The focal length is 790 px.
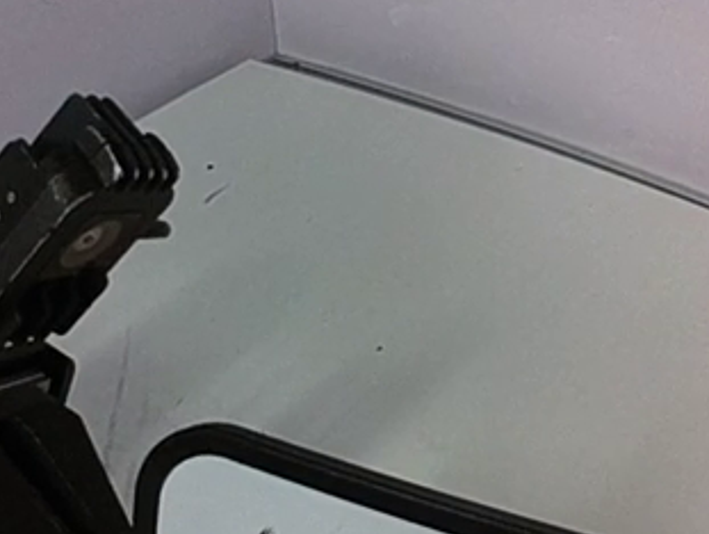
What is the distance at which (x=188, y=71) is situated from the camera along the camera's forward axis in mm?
734

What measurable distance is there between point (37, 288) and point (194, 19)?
619mm

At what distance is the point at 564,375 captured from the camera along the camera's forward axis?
416 mm

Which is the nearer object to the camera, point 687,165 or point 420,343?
point 420,343

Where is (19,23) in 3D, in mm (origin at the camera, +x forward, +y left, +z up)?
(572, 268, 196)

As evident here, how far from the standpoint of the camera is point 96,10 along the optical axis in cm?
62.5

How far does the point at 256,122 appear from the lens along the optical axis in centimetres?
66.9

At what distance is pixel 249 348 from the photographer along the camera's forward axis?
45.1cm

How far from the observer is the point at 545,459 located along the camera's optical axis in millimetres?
373

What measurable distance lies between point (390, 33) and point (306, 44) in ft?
0.37

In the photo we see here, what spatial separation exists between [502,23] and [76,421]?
1.743ft

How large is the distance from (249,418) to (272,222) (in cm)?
17.9

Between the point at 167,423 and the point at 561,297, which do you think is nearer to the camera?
the point at 167,423

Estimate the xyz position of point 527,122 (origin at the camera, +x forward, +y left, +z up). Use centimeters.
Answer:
(65.8, -14.8, 12.5)

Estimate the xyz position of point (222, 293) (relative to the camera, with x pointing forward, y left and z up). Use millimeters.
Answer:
(490, 83, -16)

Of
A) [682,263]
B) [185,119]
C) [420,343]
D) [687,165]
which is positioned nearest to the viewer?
[420,343]

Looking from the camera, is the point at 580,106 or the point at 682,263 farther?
the point at 580,106

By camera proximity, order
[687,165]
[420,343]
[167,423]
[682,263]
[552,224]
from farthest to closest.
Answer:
[687,165] → [552,224] → [682,263] → [420,343] → [167,423]

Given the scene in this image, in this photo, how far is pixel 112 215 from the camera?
14.9cm

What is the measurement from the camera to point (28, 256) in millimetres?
141

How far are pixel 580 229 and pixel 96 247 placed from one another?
41.8cm

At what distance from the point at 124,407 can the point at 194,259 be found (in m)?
0.13

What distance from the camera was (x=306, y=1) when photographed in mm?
751
